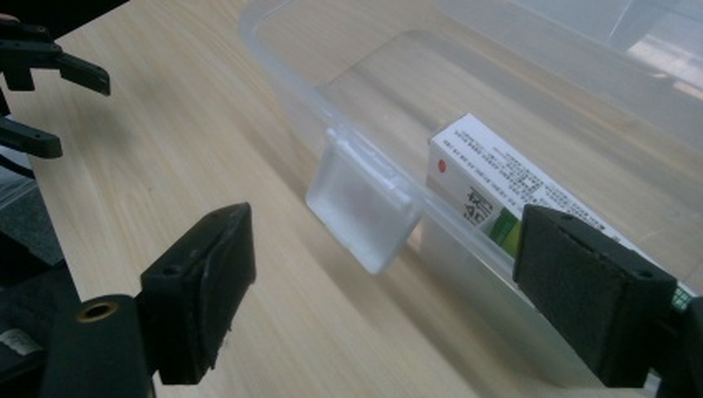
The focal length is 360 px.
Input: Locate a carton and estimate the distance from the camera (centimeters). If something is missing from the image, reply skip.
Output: (498, 194), 16.5 centimeters
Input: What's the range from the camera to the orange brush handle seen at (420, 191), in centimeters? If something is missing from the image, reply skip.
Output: skip
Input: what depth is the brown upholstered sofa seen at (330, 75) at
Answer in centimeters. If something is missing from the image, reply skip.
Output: skip
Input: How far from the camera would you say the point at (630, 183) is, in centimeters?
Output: 25.9 centimeters.
